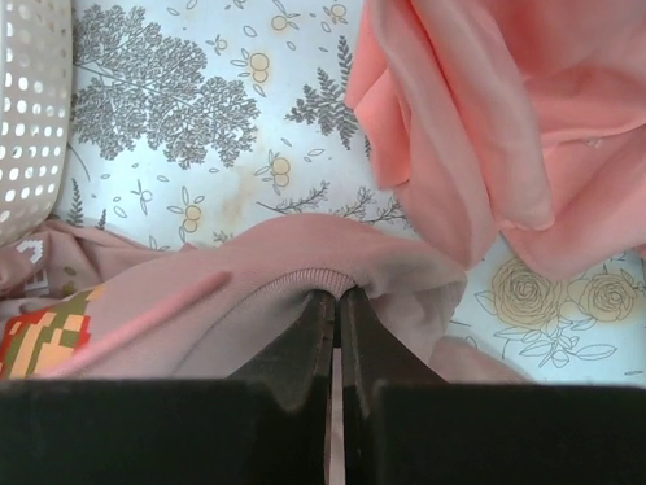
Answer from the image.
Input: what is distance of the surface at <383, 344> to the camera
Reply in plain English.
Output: The range from the camera to the surface at <383, 344> is 3.8 inches.
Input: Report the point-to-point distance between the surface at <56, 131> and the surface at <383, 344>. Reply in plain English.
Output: As the crow flies, the surface at <56, 131> to the surface at <383, 344> is 10.6 inches.
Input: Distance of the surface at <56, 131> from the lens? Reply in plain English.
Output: From the lens, the surface at <56, 131> is about 11.5 inches away.
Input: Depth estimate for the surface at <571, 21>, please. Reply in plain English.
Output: The distance from the camera to the surface at <571, 21> is 6.5 inches.
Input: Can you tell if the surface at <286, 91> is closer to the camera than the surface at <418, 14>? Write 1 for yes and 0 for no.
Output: 0
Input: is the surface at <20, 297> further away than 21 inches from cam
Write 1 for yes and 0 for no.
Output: 0
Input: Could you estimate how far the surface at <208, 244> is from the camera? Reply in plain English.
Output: The surface at <208, 244> lies at roughly 12.1 inches from the camera.
